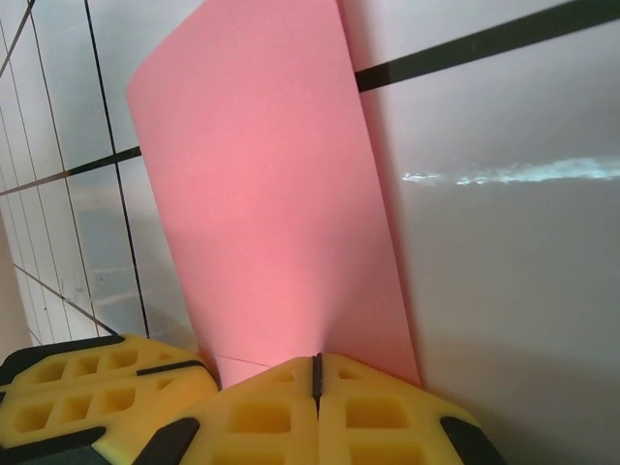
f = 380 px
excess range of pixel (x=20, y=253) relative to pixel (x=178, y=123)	36.0 centimeters
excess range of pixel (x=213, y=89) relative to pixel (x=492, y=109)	4.6 centimeters
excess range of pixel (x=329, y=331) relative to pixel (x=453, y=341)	2.1 centimeters
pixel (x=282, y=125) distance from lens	8.8 centimeters
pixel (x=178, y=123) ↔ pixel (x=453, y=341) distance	10.2 centimeters
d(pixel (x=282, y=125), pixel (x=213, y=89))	3.0 centimeters
